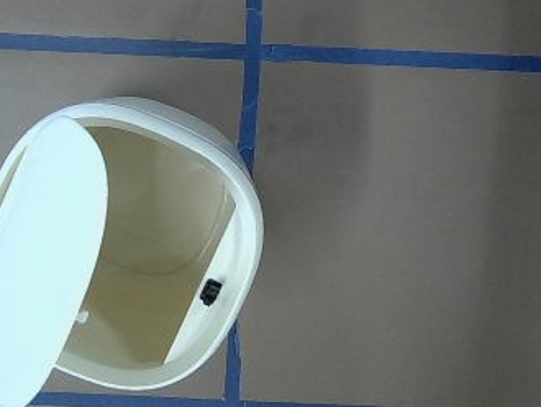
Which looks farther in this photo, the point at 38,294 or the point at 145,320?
the point at 145,320

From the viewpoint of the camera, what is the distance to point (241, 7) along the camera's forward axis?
1.504ft

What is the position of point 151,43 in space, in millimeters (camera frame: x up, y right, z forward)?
(99, -73, 461)

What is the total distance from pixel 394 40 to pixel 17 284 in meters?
0.28

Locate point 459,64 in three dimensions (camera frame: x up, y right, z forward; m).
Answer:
(0.086, 0.117, 0.472)

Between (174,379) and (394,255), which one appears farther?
(394,255)

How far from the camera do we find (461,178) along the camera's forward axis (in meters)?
0.49

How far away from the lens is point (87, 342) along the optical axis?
1.270 ft

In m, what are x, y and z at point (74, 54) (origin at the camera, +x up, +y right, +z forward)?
(0.092, -0.121, 0.461)

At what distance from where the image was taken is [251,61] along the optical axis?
18.34 inches

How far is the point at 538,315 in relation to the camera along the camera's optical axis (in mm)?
511

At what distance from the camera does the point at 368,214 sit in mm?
491

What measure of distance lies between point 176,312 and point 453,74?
22.4 centimetres

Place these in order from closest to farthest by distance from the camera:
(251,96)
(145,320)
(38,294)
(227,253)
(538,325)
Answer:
(38,294)
(227,253)
(145,320)
(251,96)
(538,325)

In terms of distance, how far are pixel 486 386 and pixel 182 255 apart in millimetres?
221

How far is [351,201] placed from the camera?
0.49m

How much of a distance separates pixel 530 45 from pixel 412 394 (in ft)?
0.79

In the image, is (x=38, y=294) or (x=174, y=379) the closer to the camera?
(x=38, y=294)

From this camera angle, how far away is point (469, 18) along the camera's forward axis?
0.47 m

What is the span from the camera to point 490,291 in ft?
1.66

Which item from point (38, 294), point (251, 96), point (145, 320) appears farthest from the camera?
point (251, 96)

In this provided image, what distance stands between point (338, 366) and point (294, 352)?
0.102 feet

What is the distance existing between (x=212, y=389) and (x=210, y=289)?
0.574 ft
